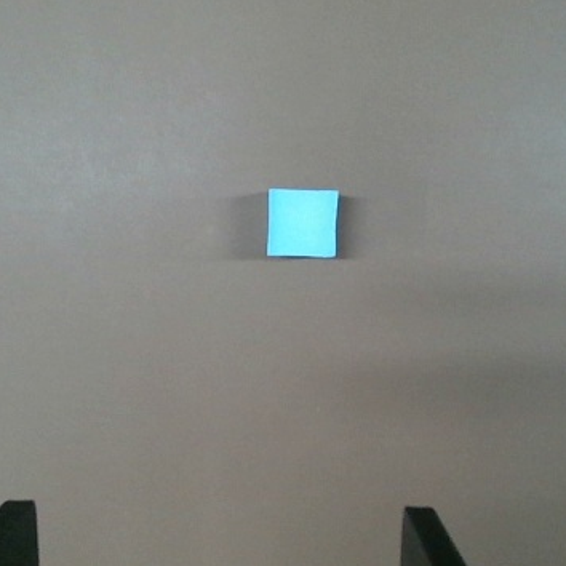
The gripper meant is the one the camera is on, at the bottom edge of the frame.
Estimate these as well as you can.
Q: Calculate the gripper-frame translation, excluding approach, that aligns the gripper with the blue block seen at (302, 213).
A: 4.8 cm right and 11.1 cm up
Q: How far forward must the end effector still travel before its fingertips draw even with the blue block seen at (302, 213)?
A: around 39.6 cm
